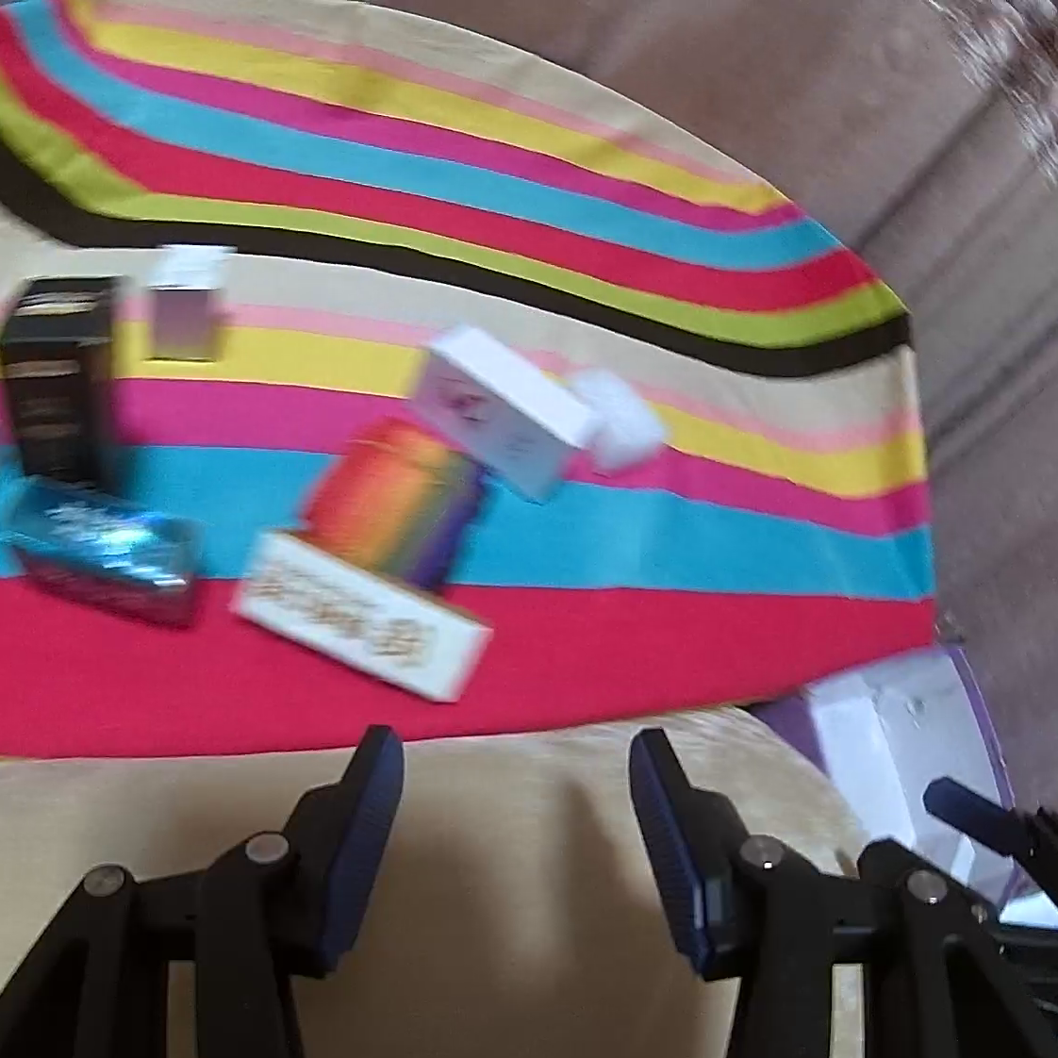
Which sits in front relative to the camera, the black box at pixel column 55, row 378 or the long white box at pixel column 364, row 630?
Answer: the black box
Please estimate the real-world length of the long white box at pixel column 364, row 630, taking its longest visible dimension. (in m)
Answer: roughly 0.081 m
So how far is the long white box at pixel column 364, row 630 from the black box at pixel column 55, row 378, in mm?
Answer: roughly 127 mm
